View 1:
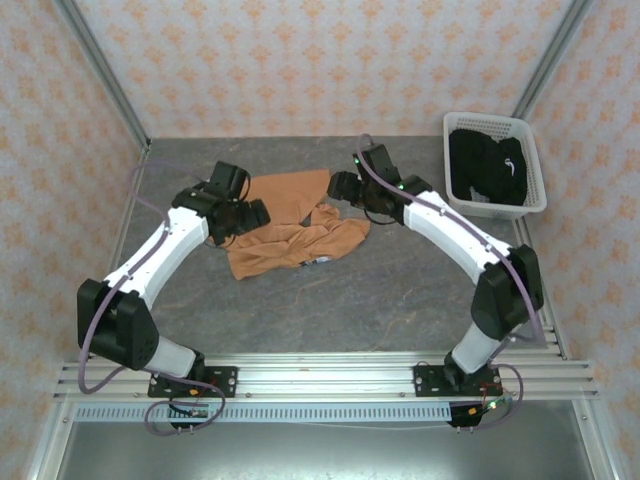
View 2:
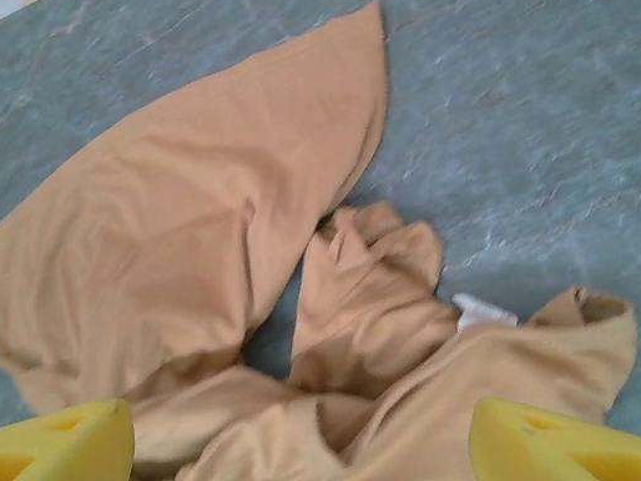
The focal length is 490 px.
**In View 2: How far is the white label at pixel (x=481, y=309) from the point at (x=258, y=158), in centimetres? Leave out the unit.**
17.8

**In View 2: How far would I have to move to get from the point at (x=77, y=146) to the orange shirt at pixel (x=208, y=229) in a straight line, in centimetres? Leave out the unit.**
17.8

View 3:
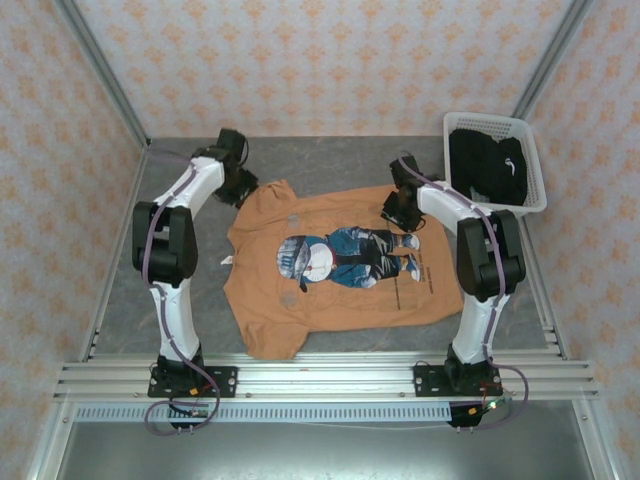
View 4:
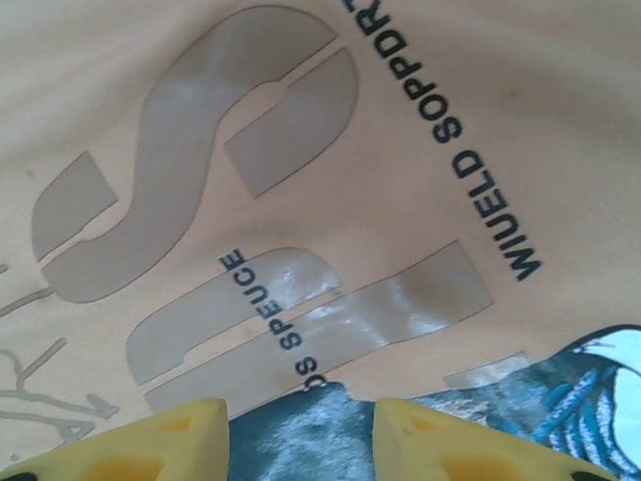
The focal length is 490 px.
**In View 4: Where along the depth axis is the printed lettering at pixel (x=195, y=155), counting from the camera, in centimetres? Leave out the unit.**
12.1

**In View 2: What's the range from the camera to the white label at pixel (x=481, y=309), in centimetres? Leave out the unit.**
24.4

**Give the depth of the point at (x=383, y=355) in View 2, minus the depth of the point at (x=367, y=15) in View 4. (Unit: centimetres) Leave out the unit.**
14.9

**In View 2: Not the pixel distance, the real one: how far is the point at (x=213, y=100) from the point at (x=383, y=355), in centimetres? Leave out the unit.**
22.7

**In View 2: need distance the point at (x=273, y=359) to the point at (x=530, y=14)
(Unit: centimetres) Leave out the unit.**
25.1

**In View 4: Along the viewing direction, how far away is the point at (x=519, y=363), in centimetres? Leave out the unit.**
11.7

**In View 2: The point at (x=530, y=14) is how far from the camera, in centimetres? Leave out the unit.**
27.3

